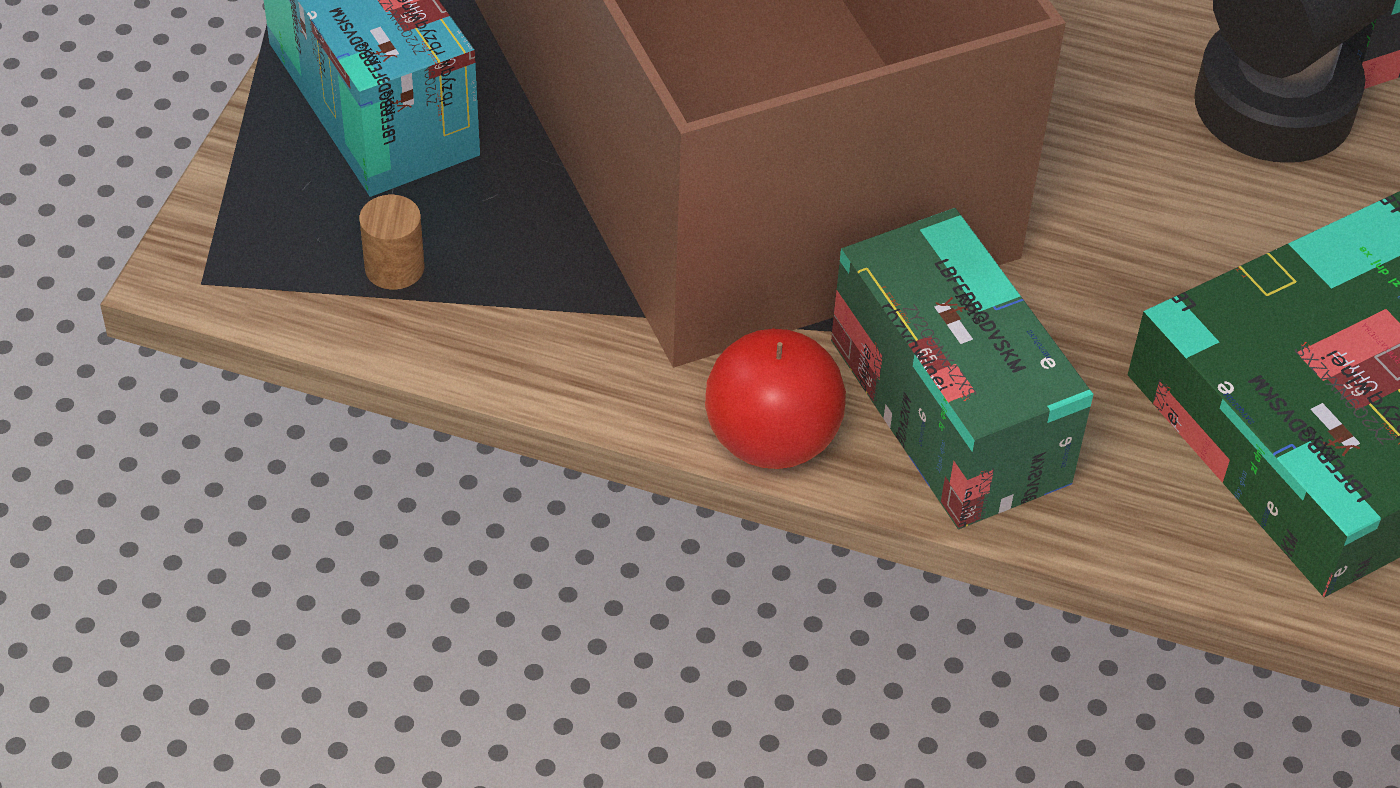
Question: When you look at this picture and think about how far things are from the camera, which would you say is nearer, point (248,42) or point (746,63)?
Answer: Point (746,63).

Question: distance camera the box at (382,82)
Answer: Roughly 1.3 metres.

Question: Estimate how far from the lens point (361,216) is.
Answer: Roughly 1.3 metres.

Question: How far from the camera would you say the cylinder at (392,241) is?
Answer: Roughly 1.3 metres.

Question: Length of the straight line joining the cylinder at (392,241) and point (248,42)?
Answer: Roughly 1.4 metres.

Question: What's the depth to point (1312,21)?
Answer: Roughly 1.3 metres.

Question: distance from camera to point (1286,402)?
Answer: Roughly 1.3 metres.

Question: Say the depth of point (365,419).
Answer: Roughly 2.3 metres.

